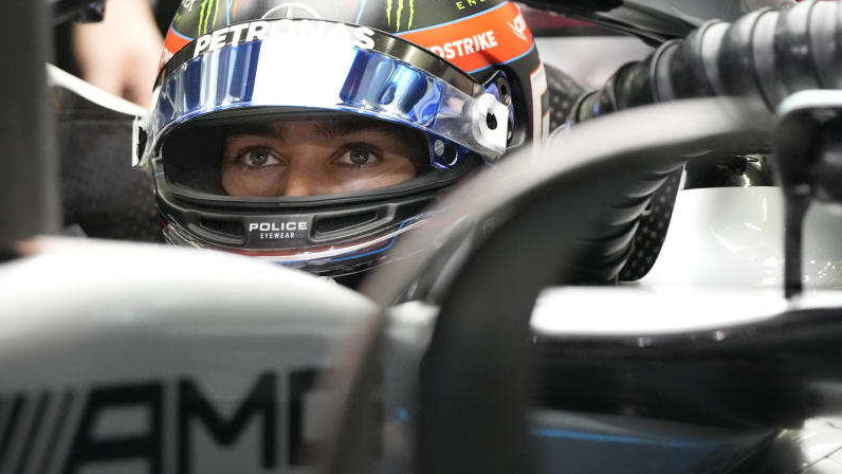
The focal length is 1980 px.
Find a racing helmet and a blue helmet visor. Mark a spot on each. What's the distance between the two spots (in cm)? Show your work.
Racing helmet: pixel (336, 91), depth ≈ 140.0 cm
Blue helmet visor: pixel (322, 83), depth ≈ 140.2 cm
Difference in the image plane ≈ 1.2 cm
Depth difference = 140.2 - 140.0 = 0.2 cm
Distance = √(difference in the image plane² + depth difference²) = √(1.2² + 0.2²) = 1.2 cm
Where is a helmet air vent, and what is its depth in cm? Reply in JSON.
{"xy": [343, 221], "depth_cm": 145.9}
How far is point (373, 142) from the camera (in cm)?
149.5
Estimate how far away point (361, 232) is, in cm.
142.9
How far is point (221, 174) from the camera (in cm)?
156.0
